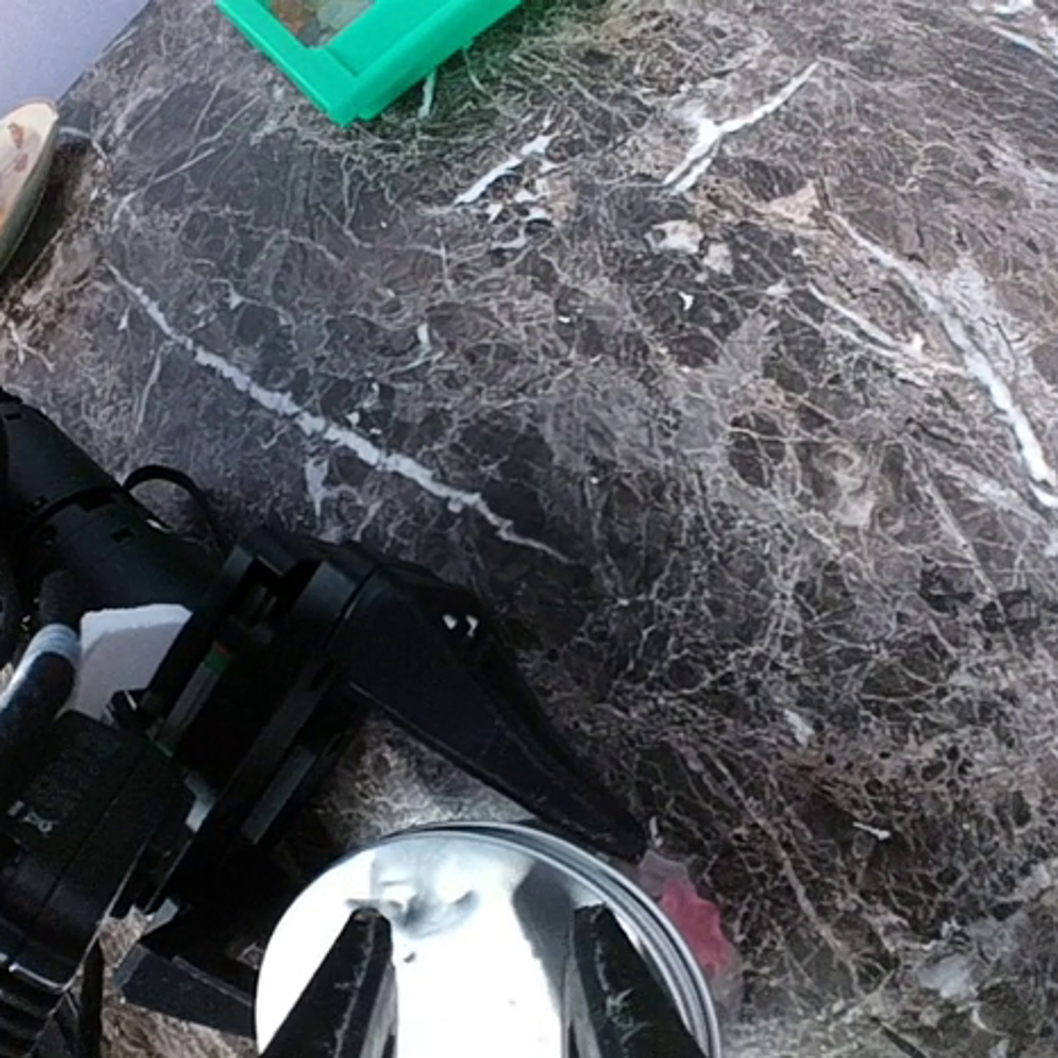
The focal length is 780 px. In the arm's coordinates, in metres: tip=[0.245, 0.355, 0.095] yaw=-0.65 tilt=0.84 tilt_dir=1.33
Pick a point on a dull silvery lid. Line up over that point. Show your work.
Dull silvery lid: at (480, 902)
Spot straight below the gripper: (532, 917)
Gap right in the picture ≈ -0.009 m
Gap up in the picture ≈ 0.002 m
Picture right, in the arm's axes = (cos(yaw), sin(yaw)) = (cos(-0.65), sin(-0.65)) = (0.796, -0.605)
Picture up, in the arm's axes = (-sin(yaw), cos(yaw)) = (0.605, 0.796)
Move = gap right · picture right + gap up · picture up = -0.009 · (0.796, -0.605) + 0.002 · (0.605, 0.796) = (-0.006, 0.007) m
Target = tip + move = (0.245, 0.355) + (-0.006, 0.007) = (0.239, 0.362) m
Length of the move = √((-0.006)² + 0.007²) = 0.009 m
Lined up before moving (within 0.02 m)? 0.009 < 0.02, so yes
